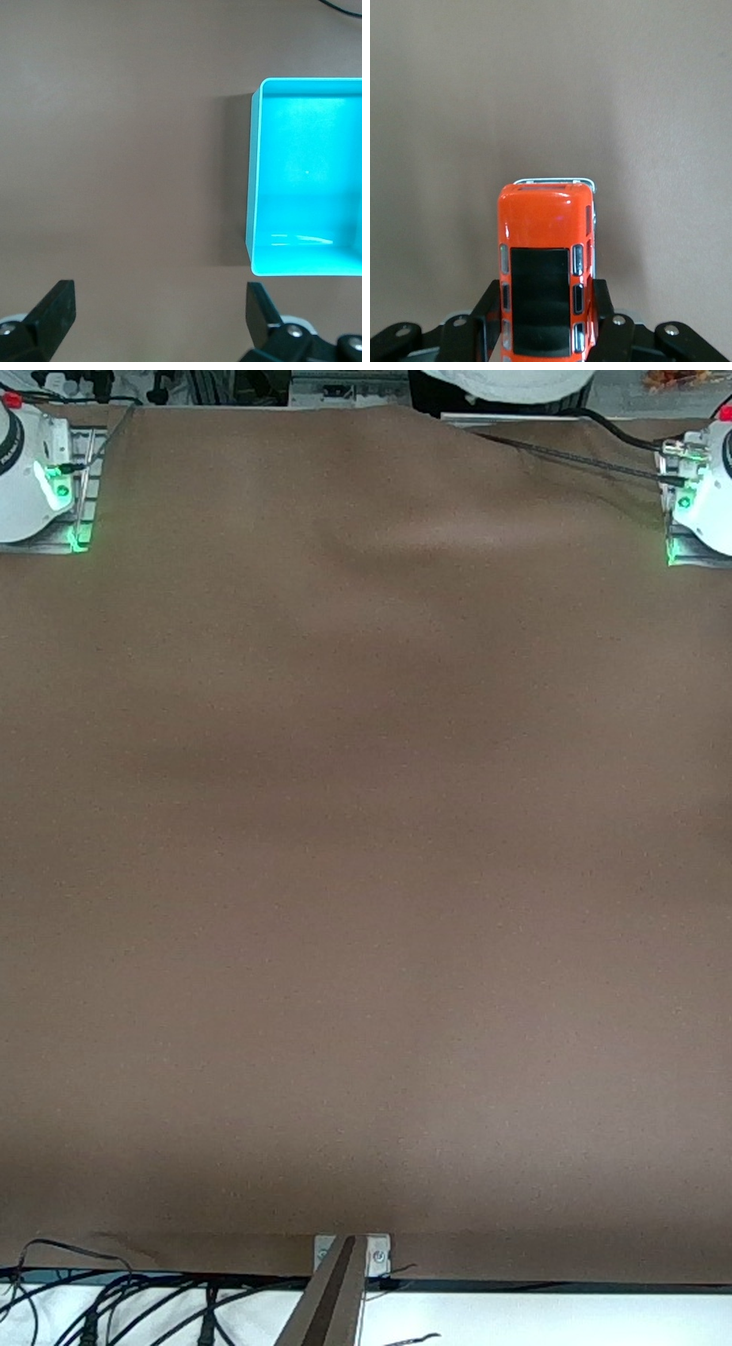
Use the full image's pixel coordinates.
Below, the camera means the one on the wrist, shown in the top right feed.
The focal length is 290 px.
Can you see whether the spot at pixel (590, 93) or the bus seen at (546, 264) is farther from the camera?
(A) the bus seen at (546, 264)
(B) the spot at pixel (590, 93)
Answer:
(B)
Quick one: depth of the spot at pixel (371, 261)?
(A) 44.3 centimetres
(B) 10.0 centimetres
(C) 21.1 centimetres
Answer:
(C)
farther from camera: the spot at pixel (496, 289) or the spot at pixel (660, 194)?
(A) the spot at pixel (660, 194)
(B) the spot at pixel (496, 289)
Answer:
(A)
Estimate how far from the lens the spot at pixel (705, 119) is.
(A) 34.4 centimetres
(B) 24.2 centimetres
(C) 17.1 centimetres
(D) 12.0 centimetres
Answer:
(C)
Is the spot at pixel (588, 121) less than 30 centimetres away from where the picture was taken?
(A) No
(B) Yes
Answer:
(B)
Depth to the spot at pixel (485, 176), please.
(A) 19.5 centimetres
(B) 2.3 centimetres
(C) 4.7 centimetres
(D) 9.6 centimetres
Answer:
(A)
